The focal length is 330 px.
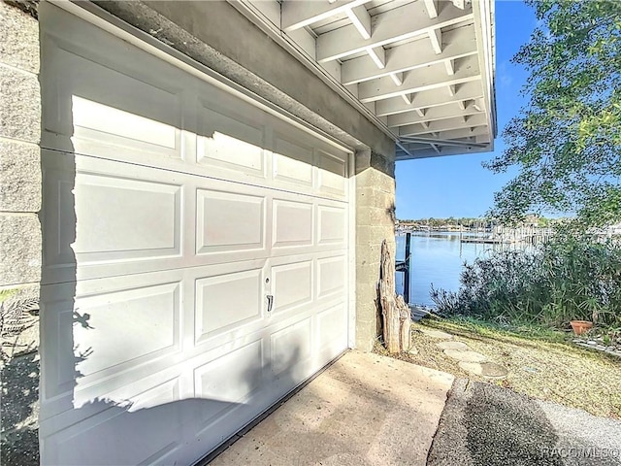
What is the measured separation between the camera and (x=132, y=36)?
158 centimetres

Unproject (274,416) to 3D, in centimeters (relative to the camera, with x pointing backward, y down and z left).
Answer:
(-248, 139, 27)

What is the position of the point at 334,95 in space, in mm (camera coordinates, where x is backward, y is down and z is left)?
(-2916, -1219, -211)

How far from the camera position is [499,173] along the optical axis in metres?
6.27

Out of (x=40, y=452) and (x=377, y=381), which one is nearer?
(x=40, y=452)

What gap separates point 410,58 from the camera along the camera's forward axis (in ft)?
7.99

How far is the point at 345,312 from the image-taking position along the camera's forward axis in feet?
12.5

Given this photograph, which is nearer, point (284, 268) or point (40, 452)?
point (40, 452)

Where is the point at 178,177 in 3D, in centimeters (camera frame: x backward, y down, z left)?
(-184, -31, 74)

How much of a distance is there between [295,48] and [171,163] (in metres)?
1.18

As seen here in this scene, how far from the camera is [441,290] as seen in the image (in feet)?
21.3

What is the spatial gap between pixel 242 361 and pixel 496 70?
3.42m

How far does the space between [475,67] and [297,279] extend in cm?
221

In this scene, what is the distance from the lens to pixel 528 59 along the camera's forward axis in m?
5.31

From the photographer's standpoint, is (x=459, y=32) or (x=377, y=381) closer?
(x=459, y=32)

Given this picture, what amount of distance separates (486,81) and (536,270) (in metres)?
4.23

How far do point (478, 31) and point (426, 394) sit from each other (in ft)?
9.08

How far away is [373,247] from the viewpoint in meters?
3.80

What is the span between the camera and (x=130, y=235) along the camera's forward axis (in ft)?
5.28

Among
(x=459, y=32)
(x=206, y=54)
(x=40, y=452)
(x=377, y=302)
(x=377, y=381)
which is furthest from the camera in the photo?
(x=377, y=302)

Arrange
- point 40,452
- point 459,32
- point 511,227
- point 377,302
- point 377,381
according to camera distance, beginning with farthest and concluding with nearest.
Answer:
point 511,227 → point 377,302 → point 377,381 → point 459,32 → point 40,452

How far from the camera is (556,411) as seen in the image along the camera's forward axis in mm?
2580

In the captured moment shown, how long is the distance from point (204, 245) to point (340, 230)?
192cm
